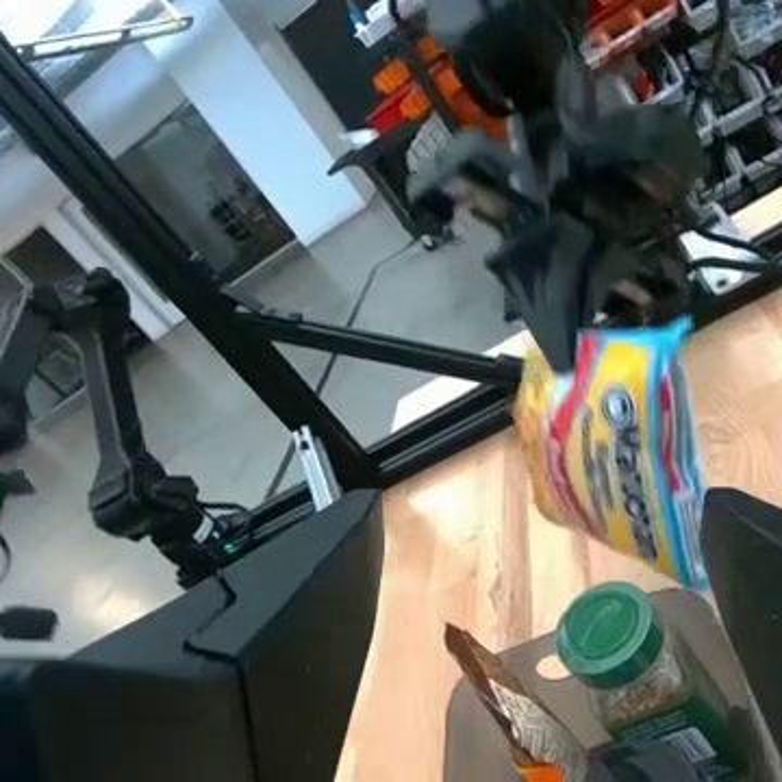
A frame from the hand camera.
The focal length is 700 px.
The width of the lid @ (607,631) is 4.2 centimetres.
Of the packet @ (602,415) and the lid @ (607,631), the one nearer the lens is the lid.
